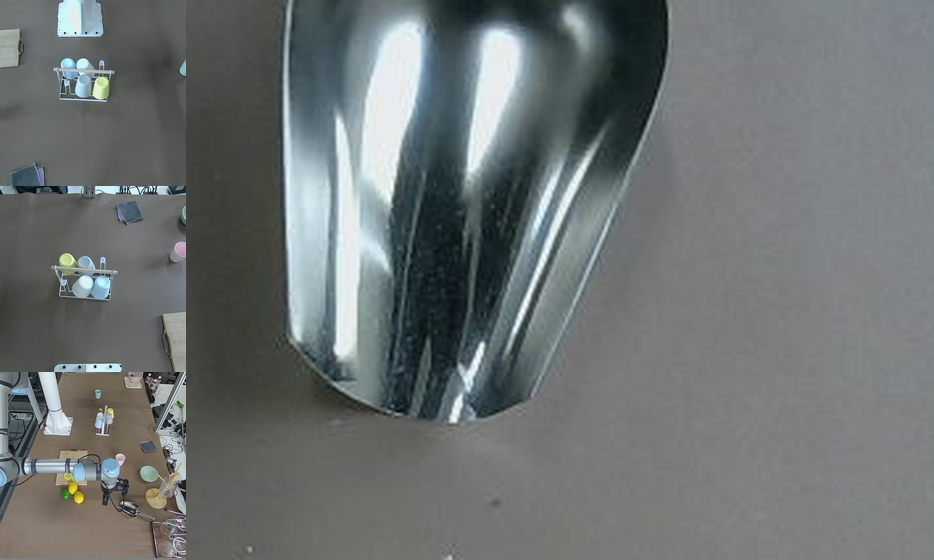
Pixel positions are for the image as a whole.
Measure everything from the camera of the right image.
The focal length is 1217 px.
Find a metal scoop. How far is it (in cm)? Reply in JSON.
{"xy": [463, 119], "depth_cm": 32.3}
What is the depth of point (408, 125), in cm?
32.2
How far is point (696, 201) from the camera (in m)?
0.347
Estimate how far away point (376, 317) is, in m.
0.328
